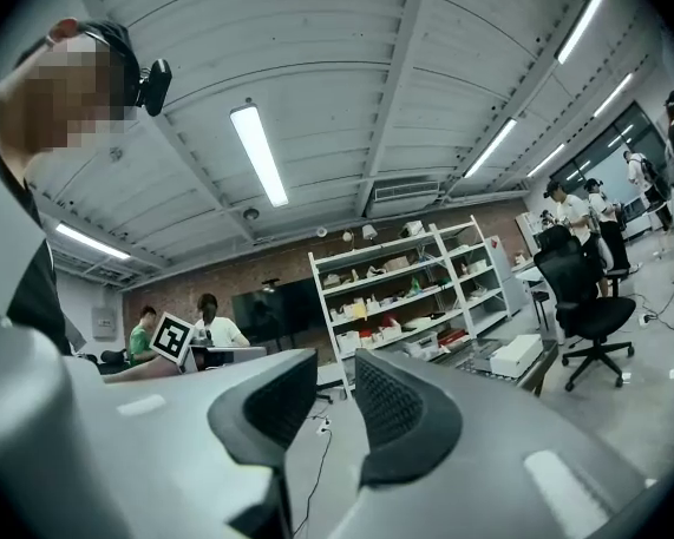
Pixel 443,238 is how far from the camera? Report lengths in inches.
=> 121.2 inches
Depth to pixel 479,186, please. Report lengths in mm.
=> 3499 millimeters
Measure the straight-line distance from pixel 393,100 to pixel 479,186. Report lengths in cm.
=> 391.3 centimeters
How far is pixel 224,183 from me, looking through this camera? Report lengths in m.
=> 1.794 meters
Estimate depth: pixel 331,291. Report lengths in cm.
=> 228.8 centimeters
